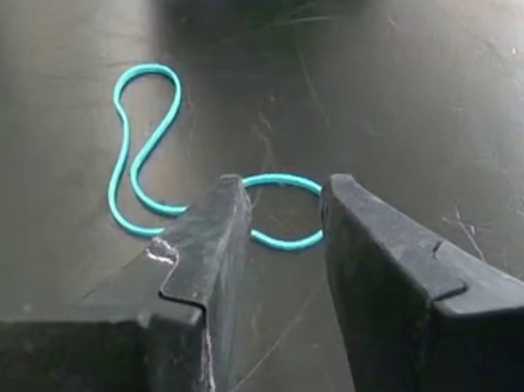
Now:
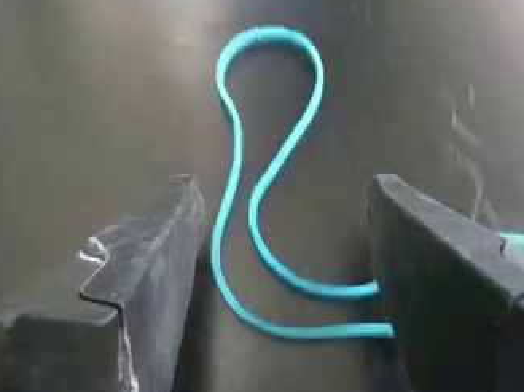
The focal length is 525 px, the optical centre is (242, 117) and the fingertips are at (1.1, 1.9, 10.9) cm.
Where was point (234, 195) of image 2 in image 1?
[123, 165]
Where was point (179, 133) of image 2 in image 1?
[89, 133]
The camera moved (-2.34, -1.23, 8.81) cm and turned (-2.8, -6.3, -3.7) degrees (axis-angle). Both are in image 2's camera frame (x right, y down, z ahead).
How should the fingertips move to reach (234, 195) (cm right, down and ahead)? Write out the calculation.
Same point in image 1: (123, 165)
Lens distortion: small
Corrected for the turn = (123, 165) rotated by (2.8, 6.3, 3.7) degrees = (181, 133)
Disparity in y = 133 − 195 = -62 px
Pixels from centre = 133 − 117 = 16 px
Depth = (focal length × move down − pixels from centre × move ahead) ÷ disparity = (525 × (-1.23) − 16 × 8.81) ÷ (-62) = (-645.75 − 140.96) ÷ (-62) = -786.71 ÷ (-62) = 12.7 cm
Right of the camera = (x − centre x) × depth ÷ focal length = (234 − 242) × 12.7 ÷ 525 = -0.2 cm
Down from the camera = (y − centre y) × depth ÷ focal length = (195 − 117) × 12.7 ÷ 525 = 1.9 cm
Offset = (right, down, depth) − fingertips = (-0.2, 1.9, 12.7) − (1.1, 1.9, 10.9) = (-1.3, 0.0, 1.8) cm
If I closed now, would that point be between the fingertips? no
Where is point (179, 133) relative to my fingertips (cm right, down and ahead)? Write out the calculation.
Same point in image 1: (89, 133)
Lens distortion: small
Corrected for the turn = (89, 133) rotated by (2.8, 6.3, 3.7) degrees = (150, 99)
Disparity in y = 99 − 133 = -34 px
Pixels from centre = 99 − 117 = -18 px
Depth = (focal length × move down − pixels from centre × move ahead) ÷ disparity = (525 × (-1.23) − (-18) × 8.81) ÷ (-34) = (-645.75 − (-158.58)) ÷ (-34) = -487.17 ÷ (-34) = 14.3 cm
Right of the camera = (x − centre x) × depth ÷ focal length = (179 − 242) × 14.3 ÷ 525 = -1.7 cm
Down from the camera = (y − centre y) × depth ÷ focal length = (133 − 117) × 14.3 ÷ 525 = 0.4 cm
Offset = (right, down, depth) − fingertips = (-1.7, 0.4, 14.3) − (1.1, 1.9, 10.9) = (-2.8, -1.5, 3.4) cm
If I closed now, would that point be between the fingertips? no
